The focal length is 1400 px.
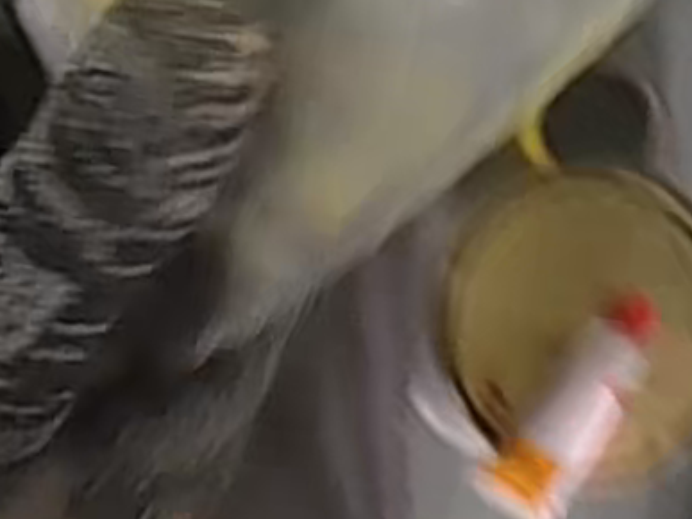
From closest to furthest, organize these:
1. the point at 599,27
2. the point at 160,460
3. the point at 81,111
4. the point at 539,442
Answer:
the point at 599,27, the point at 81,111, the point at 160,460, the point at 539,442

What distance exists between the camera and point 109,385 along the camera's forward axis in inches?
8.78

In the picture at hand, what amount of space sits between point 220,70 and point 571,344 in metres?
0.554

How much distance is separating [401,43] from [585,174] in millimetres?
553

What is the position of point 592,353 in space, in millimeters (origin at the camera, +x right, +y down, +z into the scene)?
(121, 46, 690)

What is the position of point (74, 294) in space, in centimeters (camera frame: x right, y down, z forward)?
(-3.6, 0.5, 18.6)

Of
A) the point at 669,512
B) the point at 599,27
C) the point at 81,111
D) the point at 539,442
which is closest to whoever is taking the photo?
the point at 599,27

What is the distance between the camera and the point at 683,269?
2.327 ft

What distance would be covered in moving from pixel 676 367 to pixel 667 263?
0.175ft

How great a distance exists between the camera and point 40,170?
0.180m

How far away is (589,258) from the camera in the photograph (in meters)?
0.707

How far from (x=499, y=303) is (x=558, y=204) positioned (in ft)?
0.191

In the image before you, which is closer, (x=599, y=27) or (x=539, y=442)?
(x=599, y=27)

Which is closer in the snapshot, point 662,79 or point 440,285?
point 440,285

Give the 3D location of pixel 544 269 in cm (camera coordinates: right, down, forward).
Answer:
(10.0, 0.5, 70.5)

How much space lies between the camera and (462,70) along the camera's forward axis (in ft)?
0.542

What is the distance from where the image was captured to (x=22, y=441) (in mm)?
199

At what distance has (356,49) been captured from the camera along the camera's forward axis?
173 millimetres

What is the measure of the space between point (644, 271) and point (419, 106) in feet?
1.831

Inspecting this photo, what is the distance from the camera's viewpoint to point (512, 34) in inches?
6.24

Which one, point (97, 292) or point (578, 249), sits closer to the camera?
point (97, 292)

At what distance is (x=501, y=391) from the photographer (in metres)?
0.699

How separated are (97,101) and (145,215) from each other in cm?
1.6
